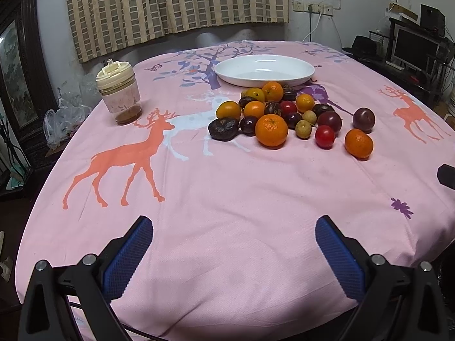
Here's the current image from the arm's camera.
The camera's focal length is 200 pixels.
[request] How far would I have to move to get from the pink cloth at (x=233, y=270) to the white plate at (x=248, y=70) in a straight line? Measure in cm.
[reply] 50
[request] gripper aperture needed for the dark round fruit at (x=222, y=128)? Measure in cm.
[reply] 4
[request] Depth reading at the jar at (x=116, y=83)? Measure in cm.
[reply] 30
